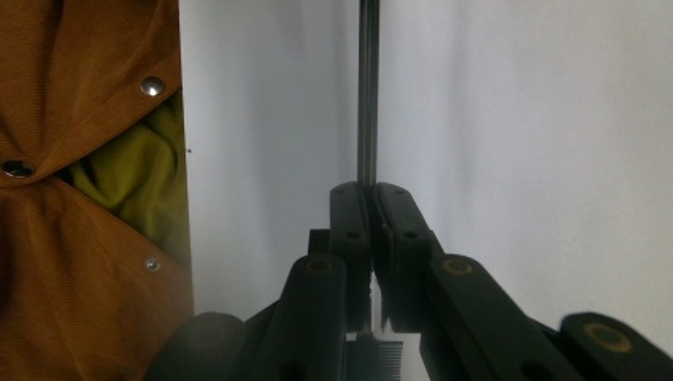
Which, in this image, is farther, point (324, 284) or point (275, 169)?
point (275, 169)

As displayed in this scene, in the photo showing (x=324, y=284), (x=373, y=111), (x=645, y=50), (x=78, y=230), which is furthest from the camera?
(x=78, y=230)

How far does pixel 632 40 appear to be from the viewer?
139mm

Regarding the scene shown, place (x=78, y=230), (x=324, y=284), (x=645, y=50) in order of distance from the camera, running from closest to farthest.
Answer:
(x=324, y=284) → (x=645, y=50) → (x=78, y=230)

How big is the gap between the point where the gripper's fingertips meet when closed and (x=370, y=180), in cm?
1.3

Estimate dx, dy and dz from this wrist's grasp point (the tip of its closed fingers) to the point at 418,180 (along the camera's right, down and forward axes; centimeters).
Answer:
(2.8, -1.1, 4.3)

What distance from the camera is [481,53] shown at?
0.149 meters

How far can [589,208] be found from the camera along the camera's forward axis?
14.4 centimetres

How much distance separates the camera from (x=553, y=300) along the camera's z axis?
14.7 centimetres

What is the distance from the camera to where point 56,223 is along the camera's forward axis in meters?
0.211

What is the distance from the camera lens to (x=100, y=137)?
21.8 cm

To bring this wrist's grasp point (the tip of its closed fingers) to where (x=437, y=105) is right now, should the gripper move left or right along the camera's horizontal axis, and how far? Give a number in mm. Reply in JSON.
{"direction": "right", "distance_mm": 36}

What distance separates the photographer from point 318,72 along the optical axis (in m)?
0.161

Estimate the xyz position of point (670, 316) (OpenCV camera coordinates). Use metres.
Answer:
(0.136, 0.052, 0.140)

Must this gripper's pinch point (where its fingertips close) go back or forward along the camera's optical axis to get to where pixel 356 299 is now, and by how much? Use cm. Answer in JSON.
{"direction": "back", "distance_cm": 3.7}

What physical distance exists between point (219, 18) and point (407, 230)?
150 millimetres

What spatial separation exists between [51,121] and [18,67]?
0.040 m

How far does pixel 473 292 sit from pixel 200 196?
0.475 feet

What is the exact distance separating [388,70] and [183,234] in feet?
0.565

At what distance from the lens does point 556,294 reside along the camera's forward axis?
0.147m

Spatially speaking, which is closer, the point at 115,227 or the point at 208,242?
the point at 208,242

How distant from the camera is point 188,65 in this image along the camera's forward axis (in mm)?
172

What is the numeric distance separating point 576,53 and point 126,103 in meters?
0.256

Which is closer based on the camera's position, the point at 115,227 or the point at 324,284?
the point at 324,284

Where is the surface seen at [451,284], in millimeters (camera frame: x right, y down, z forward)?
(22, 18, 65)

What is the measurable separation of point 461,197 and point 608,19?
0.093m

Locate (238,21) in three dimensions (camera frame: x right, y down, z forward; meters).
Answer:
(-0.047, -0.082, 0.167)
